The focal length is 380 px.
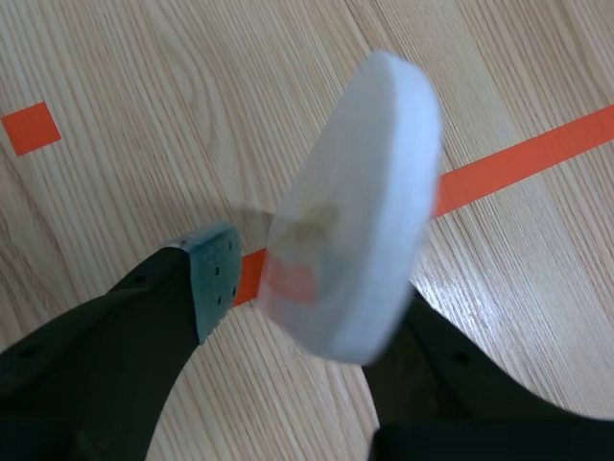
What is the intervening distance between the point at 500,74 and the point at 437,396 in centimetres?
22.0

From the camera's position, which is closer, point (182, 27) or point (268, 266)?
point (268, 266)

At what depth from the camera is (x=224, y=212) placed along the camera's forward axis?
0.183 meters

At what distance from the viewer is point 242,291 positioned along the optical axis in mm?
178

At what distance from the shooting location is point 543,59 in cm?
23.3

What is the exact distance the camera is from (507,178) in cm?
21.4

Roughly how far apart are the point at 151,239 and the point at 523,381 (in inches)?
7.98

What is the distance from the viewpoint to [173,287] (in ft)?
0.301

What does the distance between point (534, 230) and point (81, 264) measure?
0.236 meters

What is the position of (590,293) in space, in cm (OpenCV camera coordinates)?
(15.9, 3.7, 21.1)

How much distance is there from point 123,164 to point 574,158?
25.4 centimetres

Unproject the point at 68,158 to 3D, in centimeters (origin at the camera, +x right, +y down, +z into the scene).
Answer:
(-11.4, -3.3, 17.4)

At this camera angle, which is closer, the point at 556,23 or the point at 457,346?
the point at 457,346

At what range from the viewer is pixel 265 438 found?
17.0 cm

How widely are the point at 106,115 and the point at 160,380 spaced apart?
143mm

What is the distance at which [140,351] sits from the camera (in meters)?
0.080

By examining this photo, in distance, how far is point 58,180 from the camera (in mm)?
172

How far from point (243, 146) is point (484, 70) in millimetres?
152

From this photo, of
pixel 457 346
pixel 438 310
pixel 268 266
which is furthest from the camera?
pixel 438 310

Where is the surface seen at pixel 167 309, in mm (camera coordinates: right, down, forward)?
(-35, 20, 90)

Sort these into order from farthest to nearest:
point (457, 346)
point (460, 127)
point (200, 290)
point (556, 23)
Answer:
point (556, 23)
point (460, 127)
point (200, 290)
point (457, 346)

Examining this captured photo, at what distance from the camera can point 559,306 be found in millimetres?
207

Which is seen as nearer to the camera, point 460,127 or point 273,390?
point 273,390
